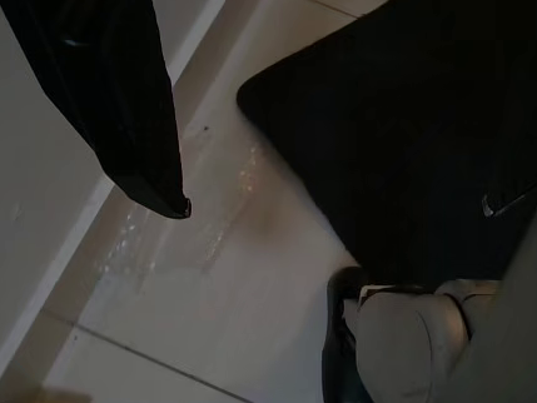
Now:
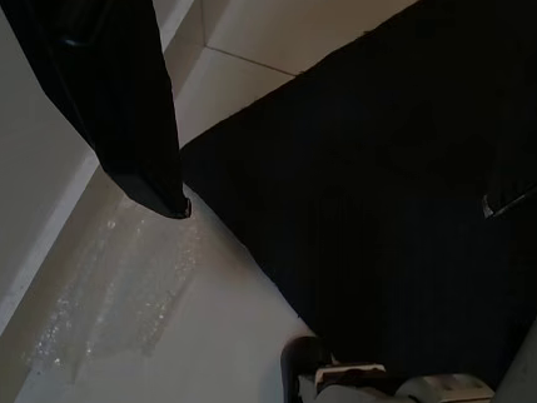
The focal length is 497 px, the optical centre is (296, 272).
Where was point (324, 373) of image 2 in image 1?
[369, 289]
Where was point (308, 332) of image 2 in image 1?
[353, 262]
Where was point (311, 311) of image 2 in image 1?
[357, 243]
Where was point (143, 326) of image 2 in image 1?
[202, 246]
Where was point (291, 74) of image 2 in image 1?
[352, 16]
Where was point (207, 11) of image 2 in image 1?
out of view
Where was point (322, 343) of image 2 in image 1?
[365, 272]
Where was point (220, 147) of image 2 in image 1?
[281, 84]
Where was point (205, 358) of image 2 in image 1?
[258, 279]
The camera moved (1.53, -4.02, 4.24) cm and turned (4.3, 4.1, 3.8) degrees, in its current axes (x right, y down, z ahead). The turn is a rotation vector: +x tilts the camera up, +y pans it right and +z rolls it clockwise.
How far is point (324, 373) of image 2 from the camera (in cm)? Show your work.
Same point in image 1: (369, 289)
Lens distortion: small
Corrected for the turn = (369, 289) rotated by (-4.3, -4.1, -3.8) degrees = (335, 323)
Shift in y = 323 − 373 = -50 px
Pixels from centre = 323 − 272 = 51 px
Depth = (focal length × move down − pixels from centre × move ahead) / shift = (497 × (-4.02) − 51 × 4.24) / (-50) = (-1997.94 − 216.24) / (-50) = -2214.18 / (-50) = 44.3 cm
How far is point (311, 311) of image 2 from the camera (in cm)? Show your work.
Same point in image 1: (357, 243)
Lens distortion: small
Corrected for the turn = (357, 243) rotated by (-4.3, -4.1, -3.8) degrees = (320, 278)
Shift in y = 278 − 311 = -33 px
Pixels from centre = 278 − 272 = 6 px
Depth = (focal length × move down − pixels from centre × move ahead) / shift = (497 × (-4.02) − 6 × 4.24) / (-33) = (-1997.94 − 25.44) / (-33) = -2023.38 / (-33) = 61.3 cm
